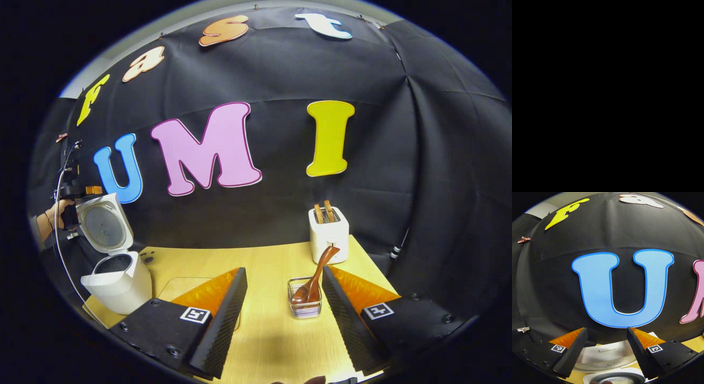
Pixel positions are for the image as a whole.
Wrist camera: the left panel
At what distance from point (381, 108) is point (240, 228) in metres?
0.783

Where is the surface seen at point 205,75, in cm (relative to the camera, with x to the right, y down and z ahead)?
(-18.5, -43.7, 42.3)

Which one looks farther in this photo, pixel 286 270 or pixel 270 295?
pixel 286 270

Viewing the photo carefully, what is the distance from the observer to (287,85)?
435 mm

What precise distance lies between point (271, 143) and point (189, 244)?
642 mm

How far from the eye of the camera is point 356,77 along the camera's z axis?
39.5cm

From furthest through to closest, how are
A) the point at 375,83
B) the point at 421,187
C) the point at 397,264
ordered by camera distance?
1. the point at 397,264
2. the point at 421,187
3. the point at 375,83

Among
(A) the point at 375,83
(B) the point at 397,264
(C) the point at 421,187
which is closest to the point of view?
(A) the point at 375,83

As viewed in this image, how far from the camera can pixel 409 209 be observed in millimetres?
500

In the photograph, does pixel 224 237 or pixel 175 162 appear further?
pixel 224 237

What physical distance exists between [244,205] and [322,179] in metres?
0.310

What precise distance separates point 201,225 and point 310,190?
1.553ft

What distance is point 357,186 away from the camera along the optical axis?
59.4cm

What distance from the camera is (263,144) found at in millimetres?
521

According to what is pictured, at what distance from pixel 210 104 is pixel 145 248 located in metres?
0.896

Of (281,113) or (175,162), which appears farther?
(175,162)

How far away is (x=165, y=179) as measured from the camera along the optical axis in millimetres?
559

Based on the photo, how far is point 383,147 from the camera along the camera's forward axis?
0.499 metres

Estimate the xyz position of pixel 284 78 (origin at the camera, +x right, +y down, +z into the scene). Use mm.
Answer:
(76, -412, 424)

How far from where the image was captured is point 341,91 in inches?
16.86

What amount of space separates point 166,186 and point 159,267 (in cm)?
42.1

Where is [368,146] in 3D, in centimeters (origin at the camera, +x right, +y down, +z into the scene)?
(41.4, -19.8, 52.0)

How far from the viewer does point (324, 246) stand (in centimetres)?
48.2
